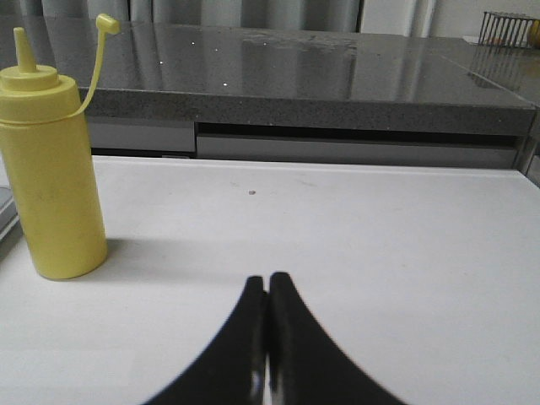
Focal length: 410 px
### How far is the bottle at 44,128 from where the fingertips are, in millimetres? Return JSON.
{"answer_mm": 249}

